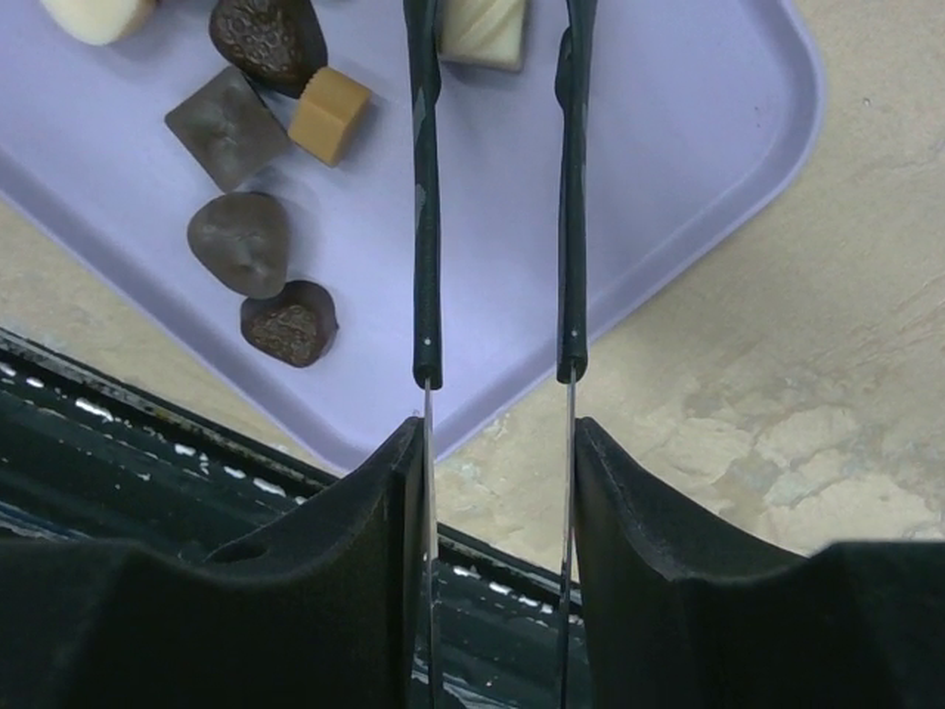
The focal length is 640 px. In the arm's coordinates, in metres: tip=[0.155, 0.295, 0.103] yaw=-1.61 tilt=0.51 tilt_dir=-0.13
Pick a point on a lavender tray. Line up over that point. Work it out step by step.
Lavender tray: pixel (42, 107)
Where the gripper would land: (491, 309)
Offset right in the picture ≈ -0.140 m
Offset up in the picture ≈ 0.070 m
Picture right, in the arm's axes = (cos(yaw), sin(yaw)) = (cos(-1.61), sin(-1.61)) = (-0.039, -0.999)
Picture up, in the arm's axes = (-sin(yaw), cos(yaw)) = (0.999, -0.039)
Move = offset right × picture right + offset up × picture up = -0.140 × (-0.039, -0.999) + 0.070 × (0.999, -0.039) = (0.075, 0.137) m
Target = tip + move = (0.155, 0.295) + (0.075, 0.137) = (0.230, 0.432) m
Distance to move = √(0.075² + 0.137²) = 0.156 m
Lined up before the move (within 0.02 m)? 0.156 ≥ 0.02, so no
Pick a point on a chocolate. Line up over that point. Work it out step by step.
Chocolate: pixel (267, 37)
Where the gripper would land: (491, 309)
Offset right in the picture ≈ -0.063 m
Offset up in the picture ≈ 0.088 m
Picture right, in the arm's axes = (cos(yaw), sin(yaw)) = (cos(-1.61), sin(-1.61)) = (-0.039, -0.999)
Picture up, in the arm's axes = (-sin(yaw), cos(yaw)) = (0.999, -0.039)
Move = offset right × picture right + offset up × picture up = -0.063 × (-0.039, -0.999) + 0.088 × (0.999, -0.039) = (0.090, 0.060) m
Target = tip + move = (0.155, 0.295) + (0.090, 0.060) = (0.245, 0.355) m
Distance to move = √(0.090² + 0.060²) = 0.108 m
Lined up before the move (within 0.02 m)? 0.108 ≥ 0.02, so no
